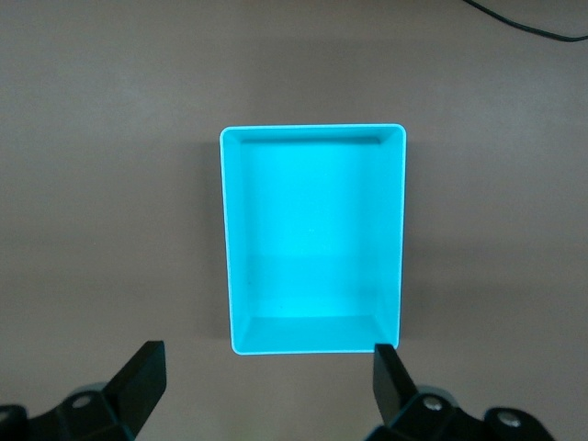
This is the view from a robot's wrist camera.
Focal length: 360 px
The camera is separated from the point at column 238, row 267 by 53.0cm.
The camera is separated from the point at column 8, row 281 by 59.2cm.
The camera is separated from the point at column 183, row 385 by 62.2cm.
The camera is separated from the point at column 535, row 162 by 55.9cm.
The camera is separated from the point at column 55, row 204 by 57.2cm.
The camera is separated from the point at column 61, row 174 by 56.4cm.
